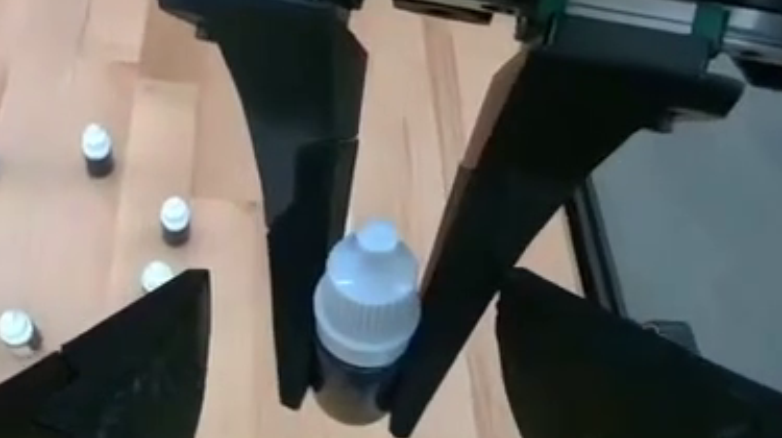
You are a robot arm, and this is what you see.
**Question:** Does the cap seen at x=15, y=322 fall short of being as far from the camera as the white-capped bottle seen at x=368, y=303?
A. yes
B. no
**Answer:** B. no

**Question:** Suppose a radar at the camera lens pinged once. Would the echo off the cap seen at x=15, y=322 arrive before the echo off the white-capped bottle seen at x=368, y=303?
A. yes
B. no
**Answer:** B. no

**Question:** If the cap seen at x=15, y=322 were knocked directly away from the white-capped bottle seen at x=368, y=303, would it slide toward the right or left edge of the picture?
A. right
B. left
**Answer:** B. left

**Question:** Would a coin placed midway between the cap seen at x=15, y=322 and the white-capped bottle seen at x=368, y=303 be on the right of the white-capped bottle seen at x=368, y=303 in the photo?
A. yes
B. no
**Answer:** B. no

